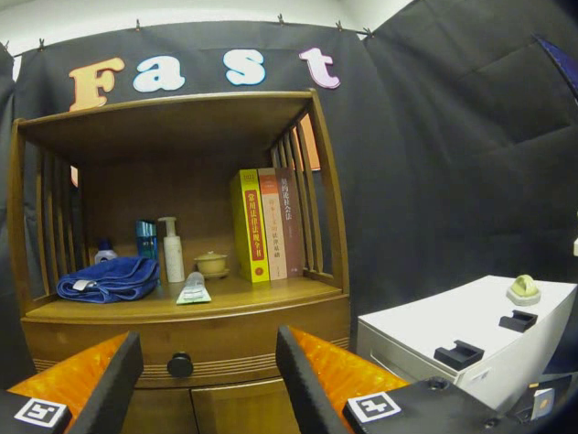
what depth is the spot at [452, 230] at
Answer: about 55.5 in
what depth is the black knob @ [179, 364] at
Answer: about 17.0 in
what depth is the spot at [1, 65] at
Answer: about 29.8 in
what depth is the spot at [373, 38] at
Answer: about 61.9 in
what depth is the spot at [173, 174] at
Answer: about 35.1 in
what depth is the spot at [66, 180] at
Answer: about 27.7 in
